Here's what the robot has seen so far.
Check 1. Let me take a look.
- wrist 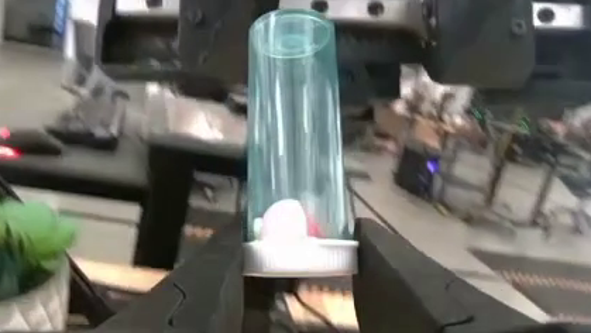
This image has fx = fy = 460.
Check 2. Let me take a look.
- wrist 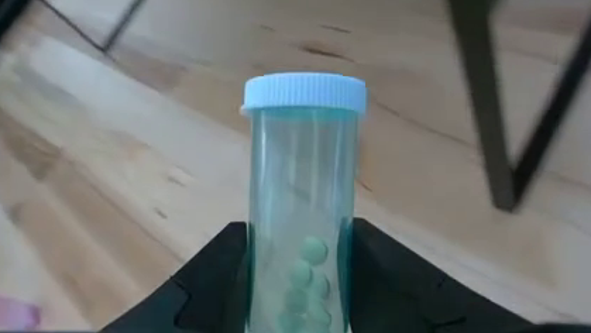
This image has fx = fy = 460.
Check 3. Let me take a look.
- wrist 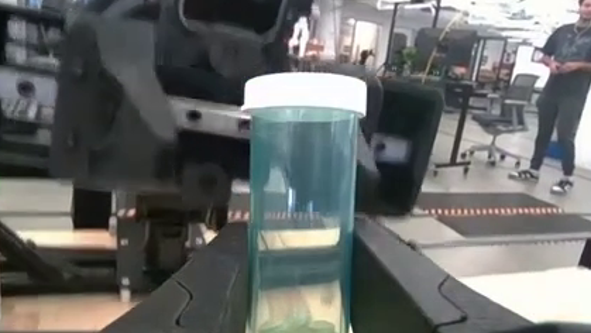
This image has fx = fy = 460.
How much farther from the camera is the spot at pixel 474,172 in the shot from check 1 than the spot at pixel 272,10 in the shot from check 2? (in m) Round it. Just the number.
4.4

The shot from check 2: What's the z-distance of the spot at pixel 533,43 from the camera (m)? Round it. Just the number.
0.3

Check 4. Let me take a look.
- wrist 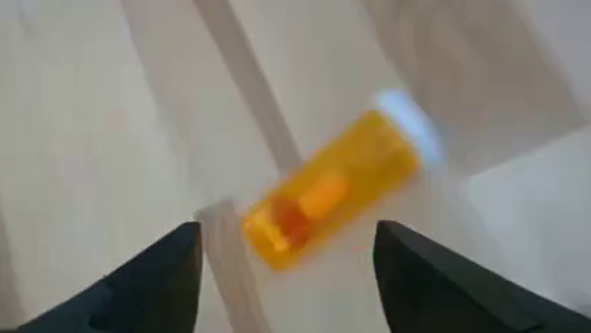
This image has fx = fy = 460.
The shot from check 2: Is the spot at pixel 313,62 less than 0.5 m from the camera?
yes

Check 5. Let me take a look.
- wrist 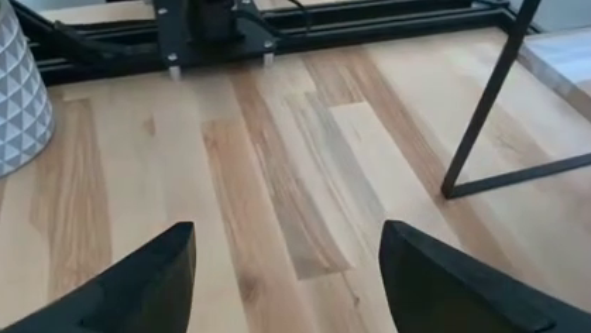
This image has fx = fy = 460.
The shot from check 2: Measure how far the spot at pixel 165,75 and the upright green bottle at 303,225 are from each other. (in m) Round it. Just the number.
0.3

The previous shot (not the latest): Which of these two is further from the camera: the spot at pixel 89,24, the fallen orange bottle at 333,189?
spot at pixel 89,24

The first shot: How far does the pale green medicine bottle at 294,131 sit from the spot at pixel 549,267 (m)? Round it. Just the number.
4.1

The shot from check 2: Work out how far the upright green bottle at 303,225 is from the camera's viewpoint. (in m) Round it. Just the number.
0.1

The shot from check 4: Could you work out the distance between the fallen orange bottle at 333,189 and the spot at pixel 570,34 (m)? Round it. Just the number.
0.1

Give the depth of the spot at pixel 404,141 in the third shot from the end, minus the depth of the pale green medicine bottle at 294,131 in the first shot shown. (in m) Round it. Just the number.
0.1

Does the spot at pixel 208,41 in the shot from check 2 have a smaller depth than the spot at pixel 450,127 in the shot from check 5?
yes

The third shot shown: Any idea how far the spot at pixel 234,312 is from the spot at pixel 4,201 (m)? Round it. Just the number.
3.1

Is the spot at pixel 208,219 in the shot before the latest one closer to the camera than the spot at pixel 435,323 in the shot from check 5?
no

